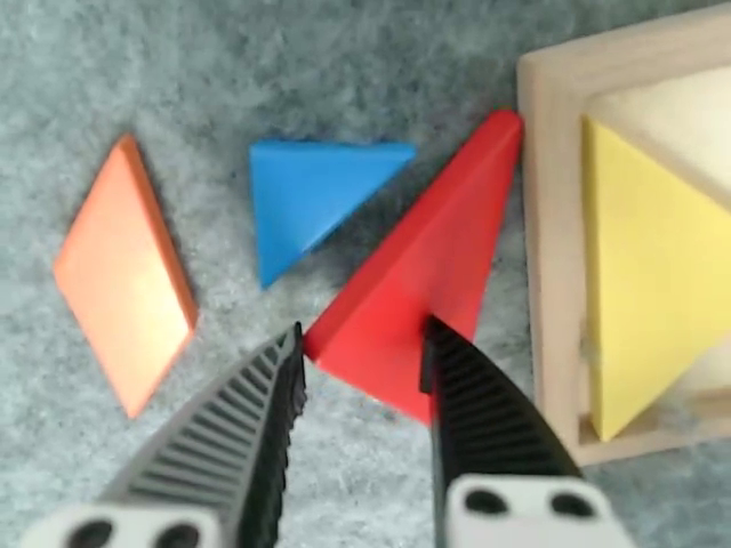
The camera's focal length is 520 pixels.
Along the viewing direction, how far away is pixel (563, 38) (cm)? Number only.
12.6
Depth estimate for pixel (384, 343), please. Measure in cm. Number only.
14.0
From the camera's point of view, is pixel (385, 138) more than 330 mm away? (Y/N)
N
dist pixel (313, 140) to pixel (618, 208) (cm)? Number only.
8.1
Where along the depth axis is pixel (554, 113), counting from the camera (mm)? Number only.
125
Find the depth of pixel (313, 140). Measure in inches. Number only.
5.4
